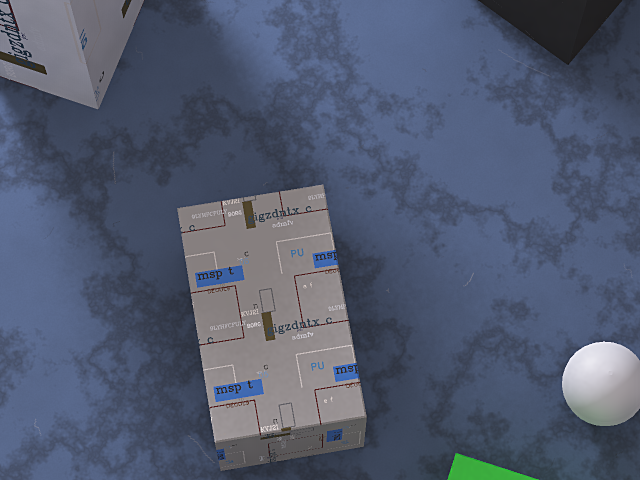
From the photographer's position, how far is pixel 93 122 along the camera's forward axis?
3.570ft

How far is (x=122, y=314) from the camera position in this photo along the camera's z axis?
105.3 centimetres

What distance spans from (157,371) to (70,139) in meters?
0.139

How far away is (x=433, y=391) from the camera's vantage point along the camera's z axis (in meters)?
1.040

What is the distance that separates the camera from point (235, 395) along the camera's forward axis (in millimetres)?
973

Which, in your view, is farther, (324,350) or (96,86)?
(96,86)

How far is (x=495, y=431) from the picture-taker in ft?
3.391

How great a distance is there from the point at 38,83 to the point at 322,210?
18.7cm

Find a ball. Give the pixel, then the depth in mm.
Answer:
(603,383), 999 mm

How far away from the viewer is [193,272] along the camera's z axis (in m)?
0.993

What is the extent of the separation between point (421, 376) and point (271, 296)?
0.338ft

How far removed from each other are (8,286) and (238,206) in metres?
0.141

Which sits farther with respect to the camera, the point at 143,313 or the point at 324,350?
the point at 143,313

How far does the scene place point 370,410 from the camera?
1.037m

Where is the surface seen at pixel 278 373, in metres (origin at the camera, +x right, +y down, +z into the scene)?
(-0.020, 0.065, 0.976)

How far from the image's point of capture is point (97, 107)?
1.087 metres

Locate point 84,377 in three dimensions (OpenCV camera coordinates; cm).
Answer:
(-12.2, 7.1, 104.2)
